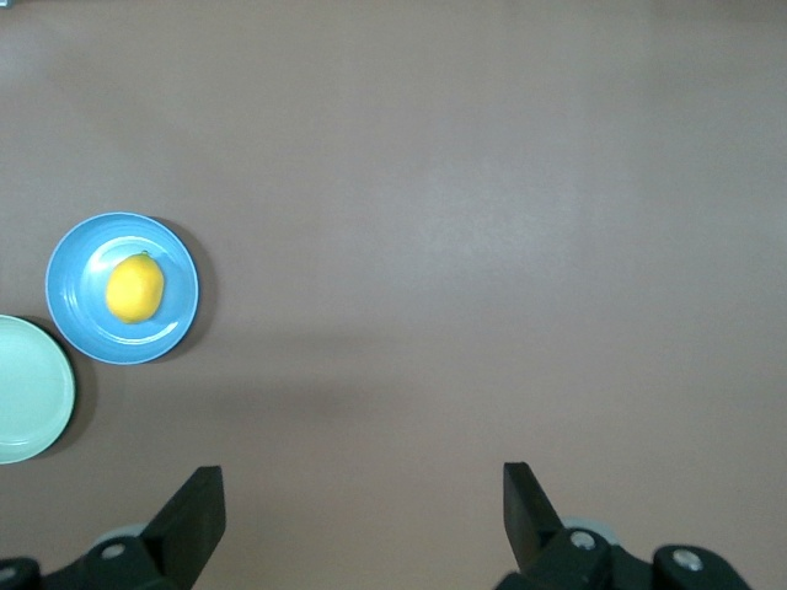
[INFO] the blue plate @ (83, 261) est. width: 19.6 centimetres.
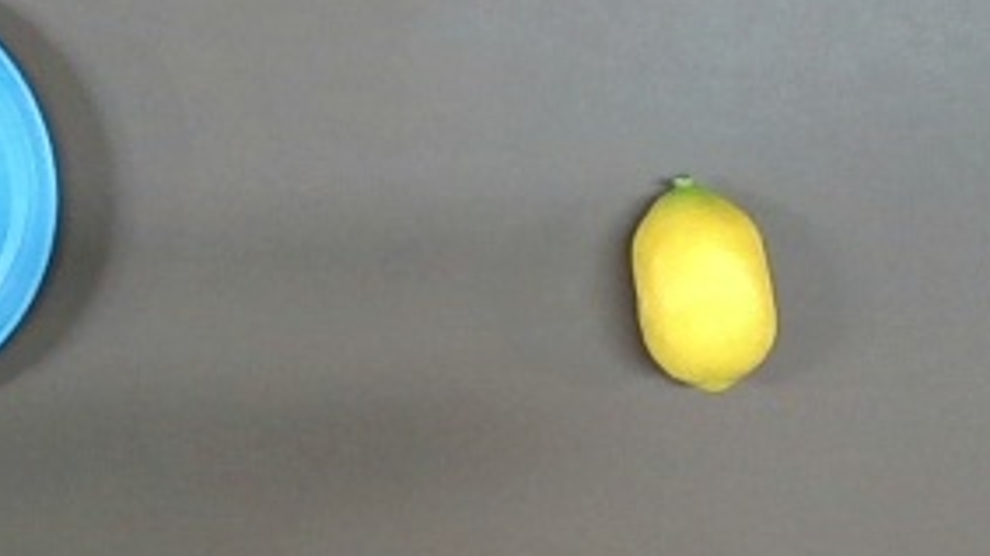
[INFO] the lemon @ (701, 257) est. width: 5.5 centimetres.
